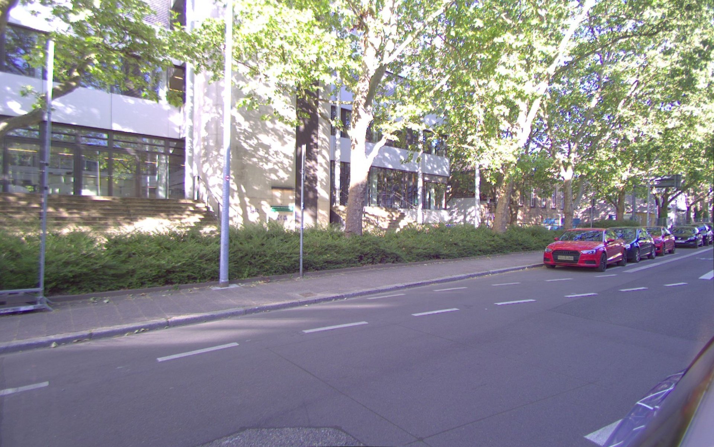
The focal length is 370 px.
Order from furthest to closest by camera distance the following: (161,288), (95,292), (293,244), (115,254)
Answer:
(293,244) > (115,254) > (161,288) > (95,292)

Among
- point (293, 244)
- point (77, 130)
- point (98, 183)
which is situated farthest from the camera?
point (77, 130)

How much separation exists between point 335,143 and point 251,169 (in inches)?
241

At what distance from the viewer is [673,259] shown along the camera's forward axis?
15865 mm

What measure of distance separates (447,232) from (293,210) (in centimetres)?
761

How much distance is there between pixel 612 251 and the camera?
41.3ft

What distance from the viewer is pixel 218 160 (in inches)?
650

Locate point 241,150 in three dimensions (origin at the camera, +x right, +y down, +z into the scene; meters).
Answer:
(-5.03, -2.99, 16.75)

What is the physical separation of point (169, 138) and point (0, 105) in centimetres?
647

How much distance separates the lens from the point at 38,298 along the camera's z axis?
19.8ft

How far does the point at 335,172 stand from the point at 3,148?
20.5m

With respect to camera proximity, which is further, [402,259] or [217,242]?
[402,259]

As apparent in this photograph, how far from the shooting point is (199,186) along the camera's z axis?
55.4ft

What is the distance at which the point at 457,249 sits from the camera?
14.0m

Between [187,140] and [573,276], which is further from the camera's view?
[187,140]

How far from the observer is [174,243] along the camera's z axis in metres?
8.60

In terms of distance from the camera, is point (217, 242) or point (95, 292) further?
point (217, 242)

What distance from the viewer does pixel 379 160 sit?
1136 inches

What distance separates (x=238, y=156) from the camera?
54.8 feet

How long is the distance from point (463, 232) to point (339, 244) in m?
7.14

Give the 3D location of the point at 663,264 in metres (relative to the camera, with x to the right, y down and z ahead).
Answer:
(11.64, 1.62, 13.79)

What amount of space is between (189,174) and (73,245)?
974cm

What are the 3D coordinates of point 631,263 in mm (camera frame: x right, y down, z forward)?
(10584, 1627, 13998)
